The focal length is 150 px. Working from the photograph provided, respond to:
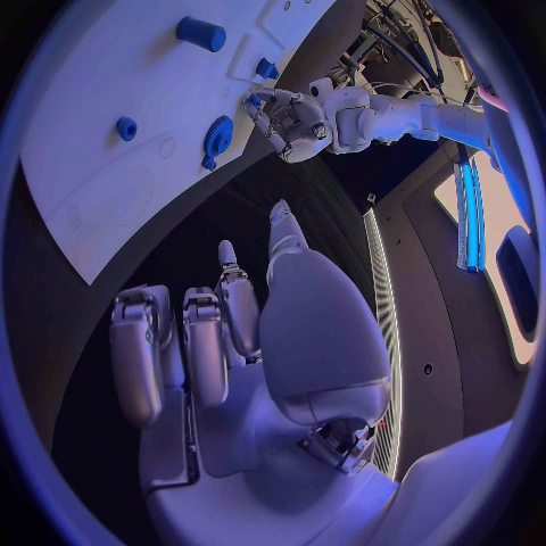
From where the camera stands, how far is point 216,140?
0.677 ft
